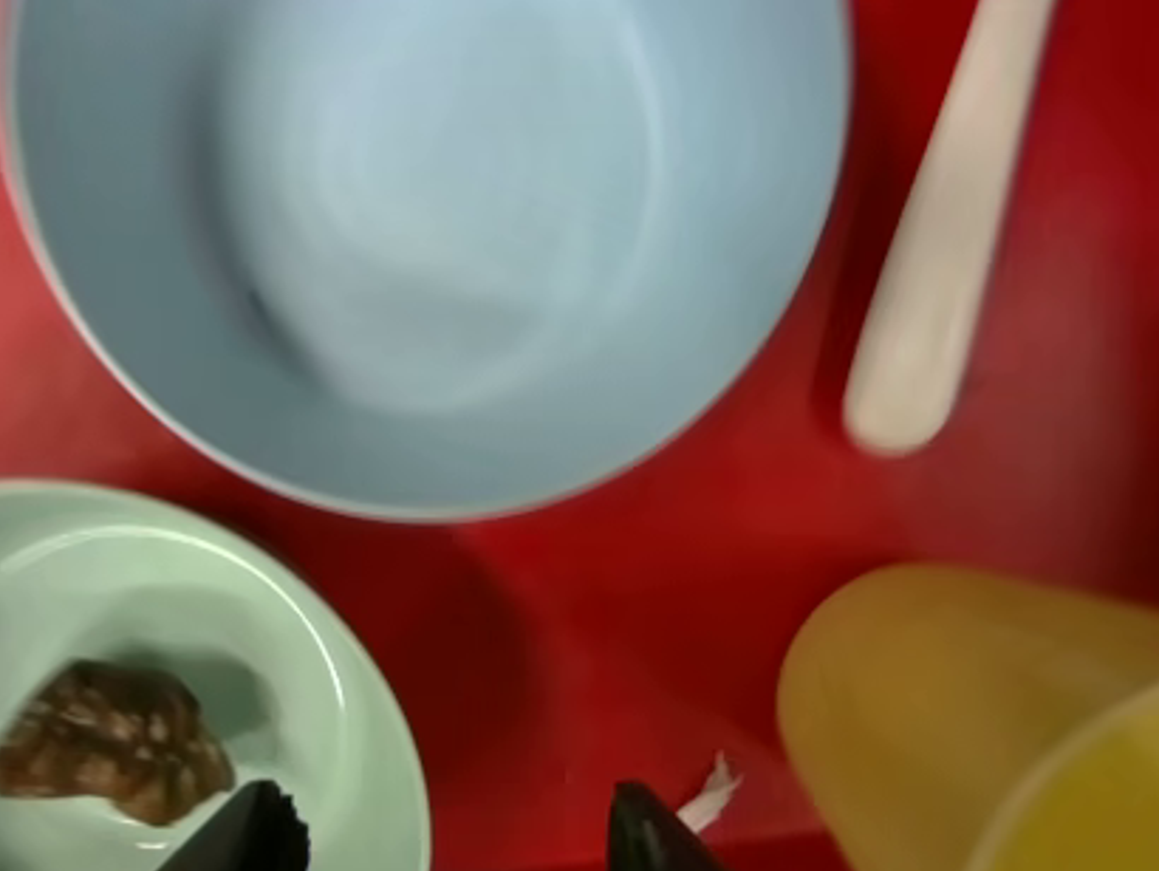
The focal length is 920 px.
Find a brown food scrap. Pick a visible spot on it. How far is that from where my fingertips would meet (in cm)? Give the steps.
Where the fingertips would meet: at (444, 828), depth ≈ 9.5 cm
Brown food scrap: at (108, 739), depth ≈ 16.5 cm
Forward = object depth - fingertip depth = 16.5 - 9.5 = 7.0 cm
Right of the fingertips ≈ -6.1 cm
Down from the fingertips ≈ 0.9 cm
Distance = √(forward² + right² + down²) = √(7.0² + (-6.1)² + 0.9²) = 9.3 cm
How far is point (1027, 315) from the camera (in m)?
0.186
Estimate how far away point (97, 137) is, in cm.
14.4
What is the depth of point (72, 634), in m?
0.178
